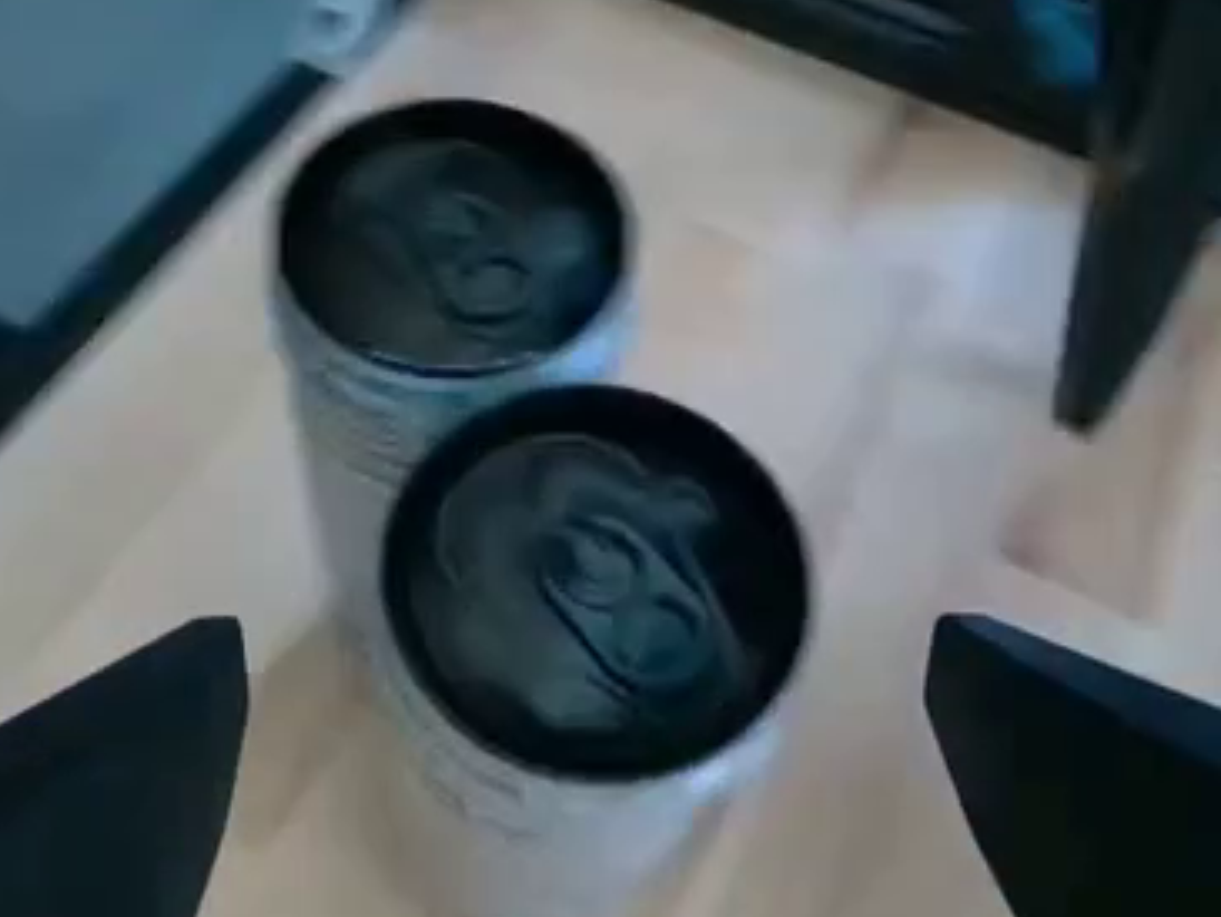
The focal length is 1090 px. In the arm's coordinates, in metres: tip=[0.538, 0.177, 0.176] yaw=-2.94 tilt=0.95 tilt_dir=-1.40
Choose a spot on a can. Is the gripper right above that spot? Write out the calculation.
Can: pixel (593, 543)
Where the gripper would land: (580, 735)
Error right in the image ~ 0.002 m
Error up in the image ~ 0.026 m
Image right, in the arm's axes = (cos(yaw), sin(yaw)) = (cos(-2.94), sin(-2.94)) = (-0.980, -0.200)
Image up, in the arm's axes = (-sin(yaw), cos(yaw)) = (0.200, -0.980)
Move = error right * image right + error up * image up = 0.002 * (-0.980, -0.200) + 0.026 * (0.200, -0.980) = (0.003, -0.026) m
Goal = tip + move = (0.538, 0.177) + (0.003, -0.026) = (0.541, 0.151) m
Length of the move = sqrt(0.003**2 + (-0.026)**2) = 0.026 m
Lined up (within 0.02 m)? 0.026 >= 0.02, so no
